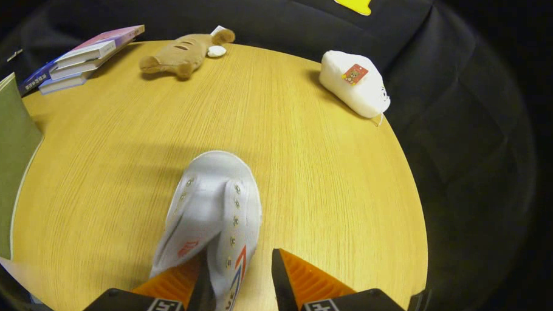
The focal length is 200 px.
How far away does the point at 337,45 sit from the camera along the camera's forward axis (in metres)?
0.612

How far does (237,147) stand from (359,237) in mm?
225

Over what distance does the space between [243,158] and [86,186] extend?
0.725ft

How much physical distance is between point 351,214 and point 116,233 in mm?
303

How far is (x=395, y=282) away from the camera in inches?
8.24

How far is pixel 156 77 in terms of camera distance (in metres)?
0.329

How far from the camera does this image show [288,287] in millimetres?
87

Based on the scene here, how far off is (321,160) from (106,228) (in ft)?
1.028

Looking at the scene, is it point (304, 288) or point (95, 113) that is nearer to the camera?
point (304, 288)

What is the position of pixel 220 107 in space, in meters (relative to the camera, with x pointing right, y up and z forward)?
(-0.090, 0.092, 0.313)

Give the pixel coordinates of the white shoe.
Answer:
(214,215)

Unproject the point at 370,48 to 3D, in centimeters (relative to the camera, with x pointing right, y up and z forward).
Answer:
(38.5, 49.4, 61.4)

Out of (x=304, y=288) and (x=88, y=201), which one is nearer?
(x=304, y=288)

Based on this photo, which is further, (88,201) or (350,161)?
(350,161)

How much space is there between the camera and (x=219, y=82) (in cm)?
36.0

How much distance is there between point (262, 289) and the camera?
0.165 m

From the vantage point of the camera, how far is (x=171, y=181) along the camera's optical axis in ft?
0.691

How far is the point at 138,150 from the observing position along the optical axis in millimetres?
221
